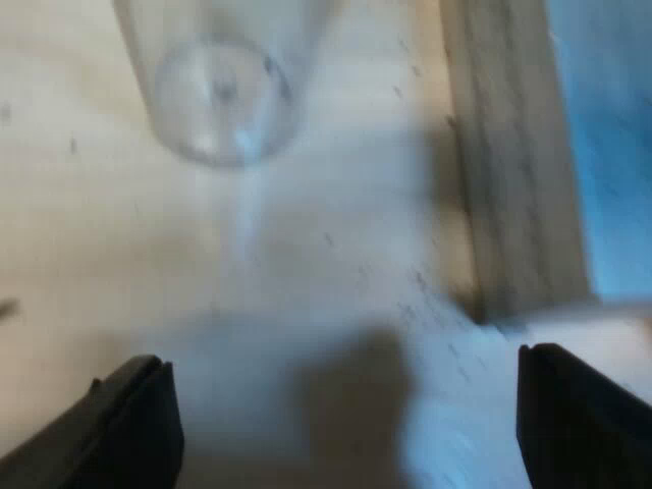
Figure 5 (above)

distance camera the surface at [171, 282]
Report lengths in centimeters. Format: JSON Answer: {"value_cm": 15.6}
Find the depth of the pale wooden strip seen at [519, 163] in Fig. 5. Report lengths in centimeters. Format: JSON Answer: {"value_cm": 14.9}
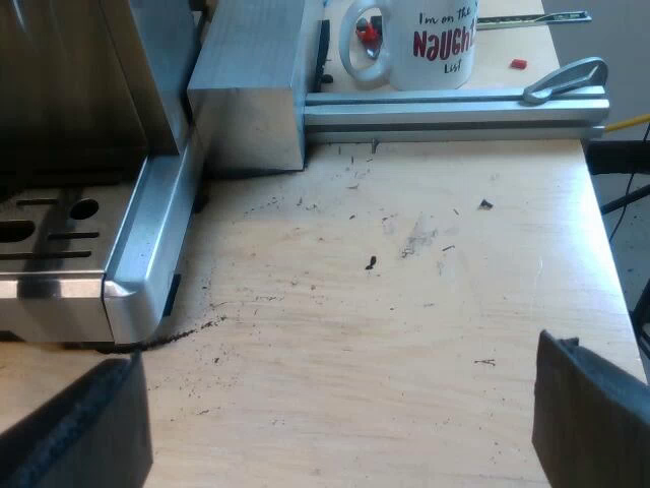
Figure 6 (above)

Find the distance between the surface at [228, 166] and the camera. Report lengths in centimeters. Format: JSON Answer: {"value_cm": 49.6}
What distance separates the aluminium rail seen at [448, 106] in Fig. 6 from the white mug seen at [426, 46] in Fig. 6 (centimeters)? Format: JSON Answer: {"value_cm": 6.0}
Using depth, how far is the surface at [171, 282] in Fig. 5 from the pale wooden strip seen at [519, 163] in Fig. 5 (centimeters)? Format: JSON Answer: {"value_cm": 9.0}
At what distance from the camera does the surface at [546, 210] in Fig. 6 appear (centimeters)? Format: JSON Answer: {"value_cm": 45.0}
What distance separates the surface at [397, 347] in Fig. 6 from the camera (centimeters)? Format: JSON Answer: {"value_cm": 38.4}
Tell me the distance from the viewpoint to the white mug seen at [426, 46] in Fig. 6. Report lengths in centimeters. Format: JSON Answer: {"value_cm": 51.2}
